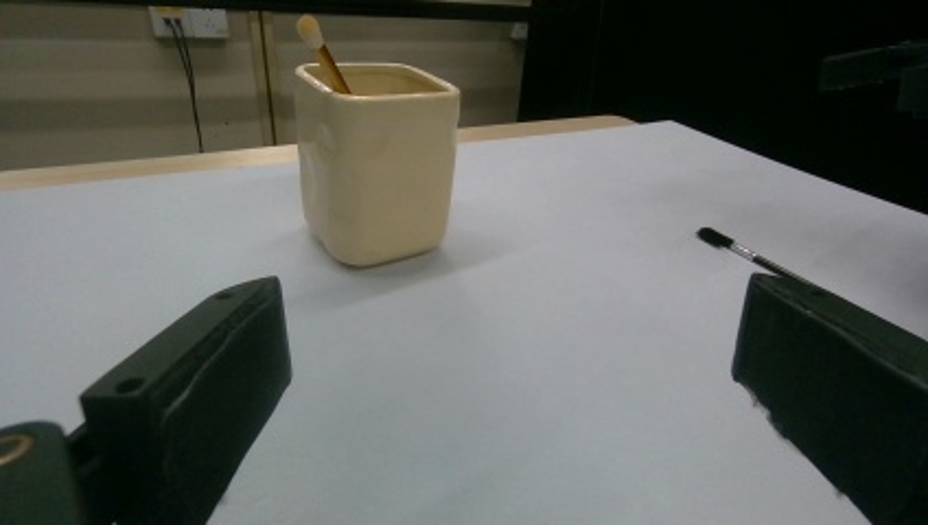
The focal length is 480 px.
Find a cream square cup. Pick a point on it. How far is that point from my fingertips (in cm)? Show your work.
Where the fingertips would meet: pixel (505, 293), depth ≈ 11.4 cm
Cream square cup: pixel (375, 134), depth ≈ 25.5 cm
Forward = object depth - fingertip depth = 25.5 - 11.4 = 14.1 cm
Right of the fingertips ≈ -5.8 cm
Down from the fingertips ≈ -7.6 cm
Total distance = √(forward² + right² + down²) = √(14.1² + (-5.8)² + (-7.6)²) = 17.0 cm
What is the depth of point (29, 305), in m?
0.25
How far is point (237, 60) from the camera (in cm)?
130.4
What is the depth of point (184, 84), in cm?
124.9
